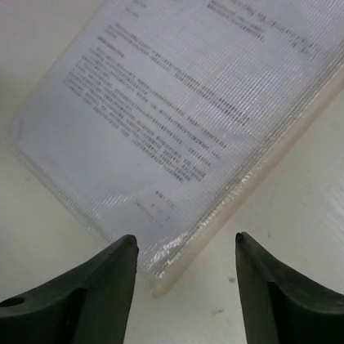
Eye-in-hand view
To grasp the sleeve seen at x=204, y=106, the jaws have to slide right.
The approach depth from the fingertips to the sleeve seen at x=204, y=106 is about 160 mm.
